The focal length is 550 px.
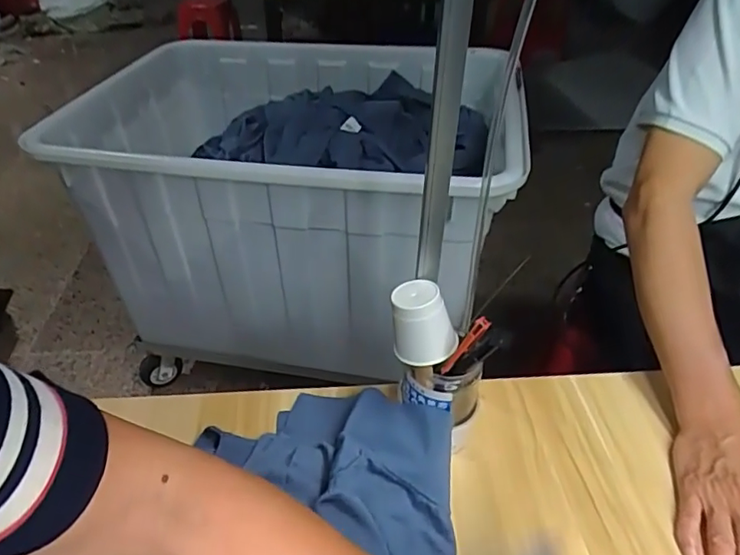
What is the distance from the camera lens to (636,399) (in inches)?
25.40

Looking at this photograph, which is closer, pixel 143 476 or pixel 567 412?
pixel 143 476

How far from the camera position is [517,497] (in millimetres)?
550

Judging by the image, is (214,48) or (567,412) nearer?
(567,412)

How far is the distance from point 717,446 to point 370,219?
2.000 ft

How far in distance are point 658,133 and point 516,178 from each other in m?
0.26

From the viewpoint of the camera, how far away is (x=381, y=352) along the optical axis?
1.28 meters

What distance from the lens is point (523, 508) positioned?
0.54 meters

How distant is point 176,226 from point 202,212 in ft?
0.27

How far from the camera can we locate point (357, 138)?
1.15 metres

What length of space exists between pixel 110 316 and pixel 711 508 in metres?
1.68

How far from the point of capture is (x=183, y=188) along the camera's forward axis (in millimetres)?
976

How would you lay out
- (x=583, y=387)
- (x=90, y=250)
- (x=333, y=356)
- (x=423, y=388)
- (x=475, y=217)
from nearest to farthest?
(x=423, y=388), (x=583, y=387), (x=475, y=217), (x=333, y=356), (x=90, y=250)

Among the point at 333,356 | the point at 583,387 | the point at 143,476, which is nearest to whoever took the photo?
the point at 143,476

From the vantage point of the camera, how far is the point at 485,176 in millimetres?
908

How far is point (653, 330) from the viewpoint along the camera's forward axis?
64.8 centimetres

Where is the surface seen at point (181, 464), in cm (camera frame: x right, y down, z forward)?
(-10.3, 10.2, 29.4)

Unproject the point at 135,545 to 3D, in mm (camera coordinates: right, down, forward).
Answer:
(-121, 138, 275)

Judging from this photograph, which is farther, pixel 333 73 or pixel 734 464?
pixel 333 73

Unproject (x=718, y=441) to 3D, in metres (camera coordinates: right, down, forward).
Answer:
(0.334, 0.159, 0.559)

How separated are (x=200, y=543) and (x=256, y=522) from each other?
0.099ft

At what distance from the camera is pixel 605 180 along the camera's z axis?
95.2 cm

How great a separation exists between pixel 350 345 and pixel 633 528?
80.2 centimetres
